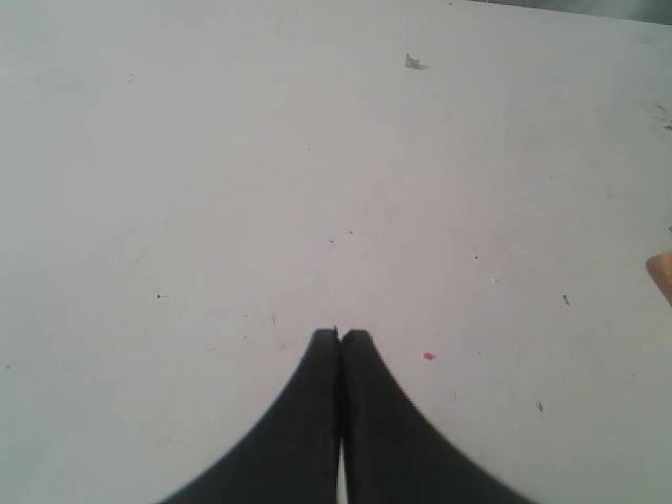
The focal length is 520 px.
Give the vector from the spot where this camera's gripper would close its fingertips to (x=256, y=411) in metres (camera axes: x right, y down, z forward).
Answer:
(-0.037, 0.052, 0.119)

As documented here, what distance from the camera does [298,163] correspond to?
381 mm

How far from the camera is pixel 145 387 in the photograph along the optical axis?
243 millimetres

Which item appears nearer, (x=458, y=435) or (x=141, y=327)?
(x=458, y=435)

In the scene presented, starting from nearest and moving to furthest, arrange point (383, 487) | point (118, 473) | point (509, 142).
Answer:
point (383, 487) → point (118, 473) → point (509, 142)

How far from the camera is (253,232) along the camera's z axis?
0.324 metres

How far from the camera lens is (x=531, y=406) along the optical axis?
252 mm

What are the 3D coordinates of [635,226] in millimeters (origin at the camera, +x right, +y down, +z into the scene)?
(207, -2, 358)

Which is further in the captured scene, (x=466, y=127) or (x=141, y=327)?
(x=466, y=127)

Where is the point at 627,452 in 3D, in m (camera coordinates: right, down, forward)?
(0.135, 0.103, 0.240)

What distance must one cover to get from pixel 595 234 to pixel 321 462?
332 mm

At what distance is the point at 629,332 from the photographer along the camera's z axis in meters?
0.290

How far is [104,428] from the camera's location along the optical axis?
22.8cm

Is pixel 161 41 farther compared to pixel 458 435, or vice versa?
pixel 161 41

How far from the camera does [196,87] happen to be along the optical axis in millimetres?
452

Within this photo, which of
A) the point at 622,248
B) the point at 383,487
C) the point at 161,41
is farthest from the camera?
the point at 161,41

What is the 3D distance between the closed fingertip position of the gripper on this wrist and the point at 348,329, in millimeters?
158

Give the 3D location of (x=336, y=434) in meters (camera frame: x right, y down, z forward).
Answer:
(0.000, 0.033, 0.083)

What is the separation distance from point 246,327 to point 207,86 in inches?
10.31

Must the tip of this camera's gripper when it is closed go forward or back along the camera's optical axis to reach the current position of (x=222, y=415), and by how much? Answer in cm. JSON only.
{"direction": "forward", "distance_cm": 11.7}

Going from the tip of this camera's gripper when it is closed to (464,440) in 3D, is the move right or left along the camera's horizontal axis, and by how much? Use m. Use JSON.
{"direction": "right", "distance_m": 0.057}

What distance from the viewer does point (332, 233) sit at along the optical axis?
0.328 meters

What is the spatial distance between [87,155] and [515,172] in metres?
0.313

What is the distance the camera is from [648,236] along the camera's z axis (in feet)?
1.154

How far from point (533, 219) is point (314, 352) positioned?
0.290m

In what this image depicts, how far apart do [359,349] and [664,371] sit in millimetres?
244

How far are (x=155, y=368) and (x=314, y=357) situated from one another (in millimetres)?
177
